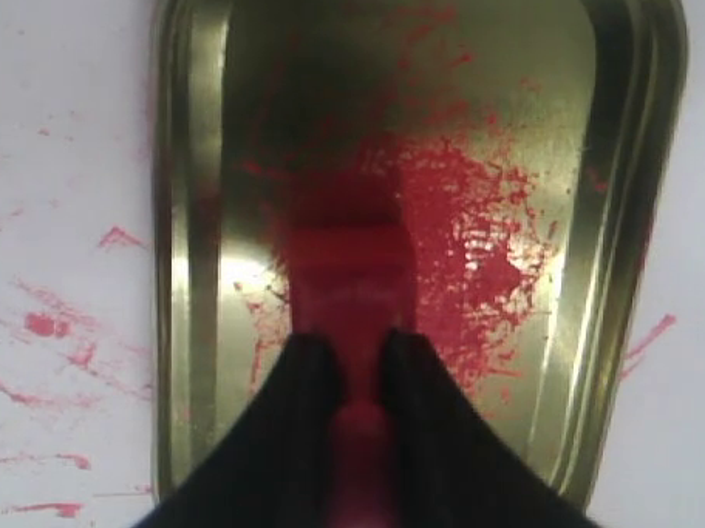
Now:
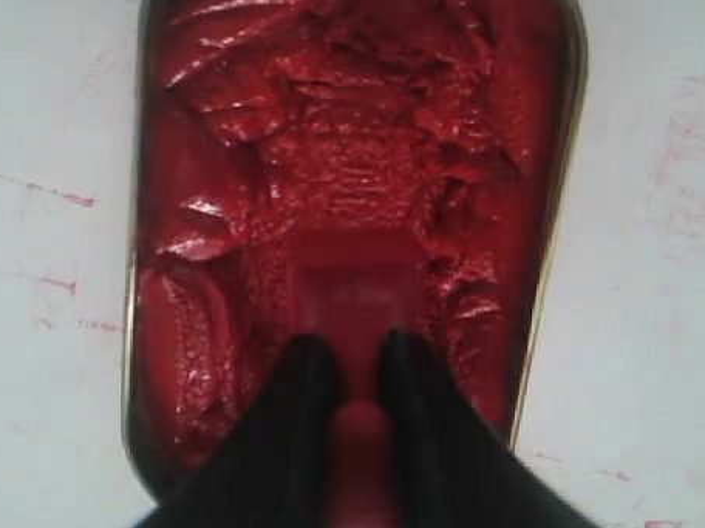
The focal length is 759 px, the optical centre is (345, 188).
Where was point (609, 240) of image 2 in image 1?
out of view
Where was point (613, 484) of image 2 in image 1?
out of view
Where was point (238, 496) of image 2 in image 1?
on the gripper
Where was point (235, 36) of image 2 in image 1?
out of view
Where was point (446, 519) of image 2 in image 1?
on the gripper
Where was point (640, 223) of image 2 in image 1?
out of view
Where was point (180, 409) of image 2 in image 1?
out of view
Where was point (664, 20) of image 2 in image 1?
out of view
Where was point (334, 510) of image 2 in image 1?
on the gripper
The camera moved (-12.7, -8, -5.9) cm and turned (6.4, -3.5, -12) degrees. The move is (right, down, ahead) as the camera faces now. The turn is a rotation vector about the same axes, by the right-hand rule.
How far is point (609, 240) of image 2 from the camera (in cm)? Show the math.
Match in image 1: out of view, so can't triangulate
Estimated depth ~ 17.0 cm
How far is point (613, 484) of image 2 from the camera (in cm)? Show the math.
Match in image 1: out of view, so can't triangulate
Estimated depth ~ 18.5 cm
